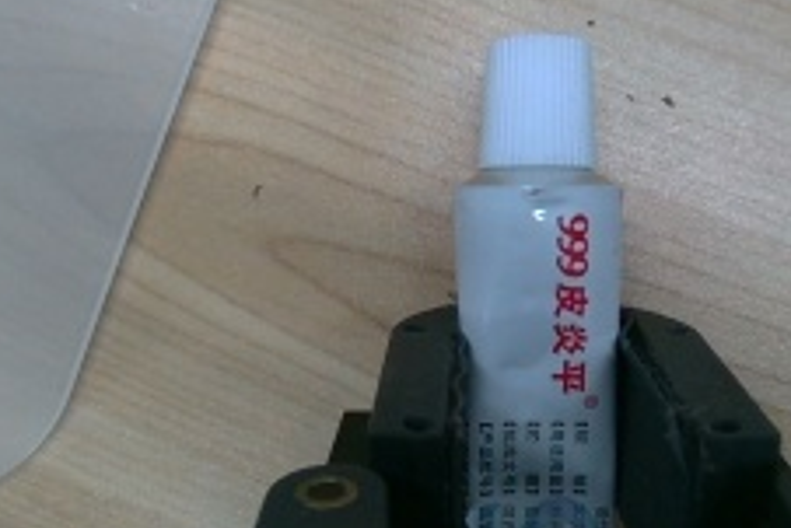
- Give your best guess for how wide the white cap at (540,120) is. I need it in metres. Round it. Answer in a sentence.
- For the white cap at (540,120), the width is 0.01 m.
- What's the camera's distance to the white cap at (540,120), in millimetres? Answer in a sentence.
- Along the camera's viewing axis, the white cap at (540,120) is 83 mm out.
